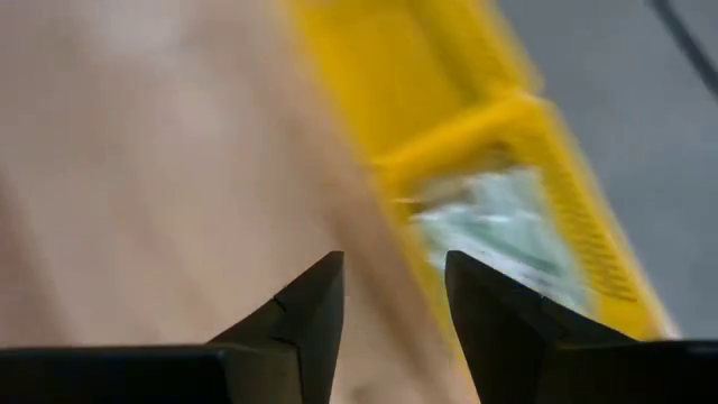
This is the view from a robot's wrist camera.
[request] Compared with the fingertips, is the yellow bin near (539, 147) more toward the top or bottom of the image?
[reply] top
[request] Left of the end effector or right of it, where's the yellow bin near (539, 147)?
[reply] right
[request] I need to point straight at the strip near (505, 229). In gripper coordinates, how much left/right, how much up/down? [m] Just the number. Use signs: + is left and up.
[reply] -0.08, -0.04
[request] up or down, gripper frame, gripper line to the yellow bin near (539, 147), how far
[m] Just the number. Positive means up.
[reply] 0.01
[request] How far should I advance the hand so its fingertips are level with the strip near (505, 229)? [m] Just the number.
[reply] 0.11
